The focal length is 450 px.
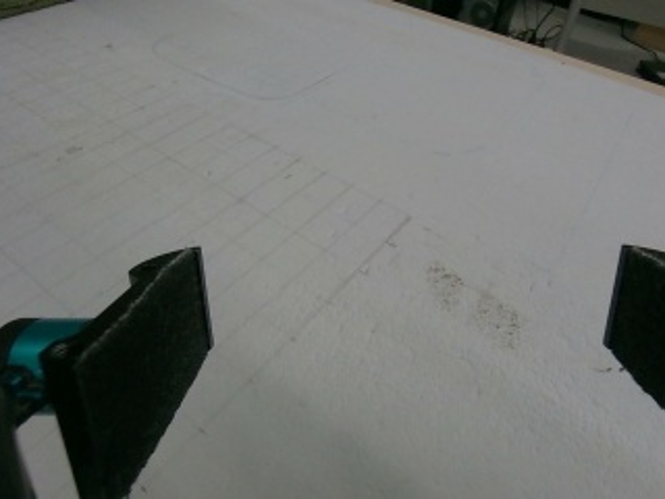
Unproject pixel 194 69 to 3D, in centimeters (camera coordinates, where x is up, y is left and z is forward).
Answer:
(13.7, 10.5, 34.9)

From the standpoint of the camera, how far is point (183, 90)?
1.072 ft

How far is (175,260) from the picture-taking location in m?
0.086

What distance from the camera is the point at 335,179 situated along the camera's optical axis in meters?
0.262

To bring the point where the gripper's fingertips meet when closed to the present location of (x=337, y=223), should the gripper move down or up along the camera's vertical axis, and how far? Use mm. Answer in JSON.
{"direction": "up", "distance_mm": 22}

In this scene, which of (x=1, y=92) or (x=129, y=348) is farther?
(x=1, y=92)

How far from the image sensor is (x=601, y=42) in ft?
6.825

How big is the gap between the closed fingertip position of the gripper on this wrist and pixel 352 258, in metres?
0.109

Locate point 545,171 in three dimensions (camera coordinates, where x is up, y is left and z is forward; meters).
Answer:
(0.049, -0.133, 0.274)

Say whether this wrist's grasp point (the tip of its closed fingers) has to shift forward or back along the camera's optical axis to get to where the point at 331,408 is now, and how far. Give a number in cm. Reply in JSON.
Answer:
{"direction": "forward", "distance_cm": 5.7}

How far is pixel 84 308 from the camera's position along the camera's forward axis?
196 millimetres

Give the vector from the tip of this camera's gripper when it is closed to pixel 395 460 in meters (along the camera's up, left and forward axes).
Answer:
(-0.065, -0.007, 0.044)

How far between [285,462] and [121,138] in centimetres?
22.2

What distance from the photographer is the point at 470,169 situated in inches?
10.77

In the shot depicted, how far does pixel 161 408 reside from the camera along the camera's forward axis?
0.251 ft

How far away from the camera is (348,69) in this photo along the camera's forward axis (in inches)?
14.16

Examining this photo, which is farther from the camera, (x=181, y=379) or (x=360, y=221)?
(x=360, y=221)

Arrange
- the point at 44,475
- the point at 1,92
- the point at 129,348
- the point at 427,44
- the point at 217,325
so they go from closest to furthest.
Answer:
the point at 129,348, the point at 44,475, the point at 217,325, the point at 1,92, the point at 427,44

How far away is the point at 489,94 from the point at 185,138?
0.735ft

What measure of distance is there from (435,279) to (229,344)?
97 mm

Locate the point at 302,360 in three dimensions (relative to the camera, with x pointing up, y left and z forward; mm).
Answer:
(-45, 12, 182)

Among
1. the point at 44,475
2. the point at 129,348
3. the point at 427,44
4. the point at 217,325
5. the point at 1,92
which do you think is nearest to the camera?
the point at 129,348

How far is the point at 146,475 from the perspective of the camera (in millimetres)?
152

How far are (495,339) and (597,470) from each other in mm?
59

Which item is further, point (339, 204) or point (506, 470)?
point (339, 204)

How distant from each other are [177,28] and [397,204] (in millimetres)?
288

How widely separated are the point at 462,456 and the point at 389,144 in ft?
0.632
